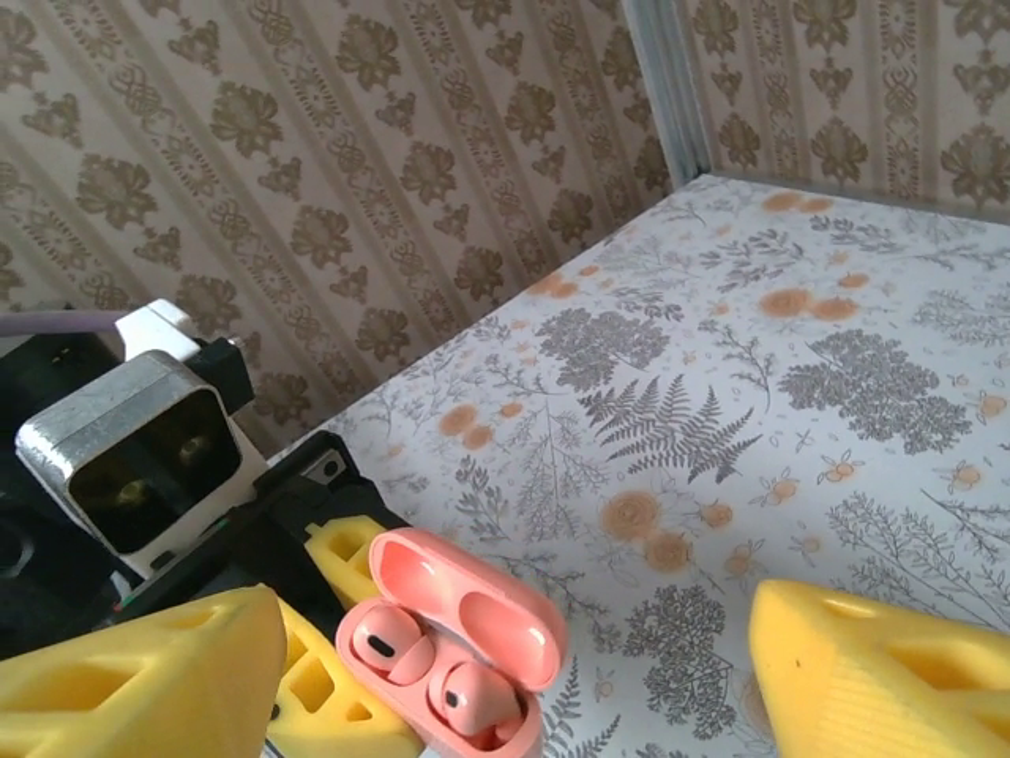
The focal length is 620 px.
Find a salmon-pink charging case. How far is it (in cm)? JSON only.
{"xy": [502, 624], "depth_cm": 14.8}
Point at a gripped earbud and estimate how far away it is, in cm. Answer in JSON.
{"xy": [390, 643], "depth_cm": 15.1}
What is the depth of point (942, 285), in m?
0.459
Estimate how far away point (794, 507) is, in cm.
37.0
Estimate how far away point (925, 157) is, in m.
0.553
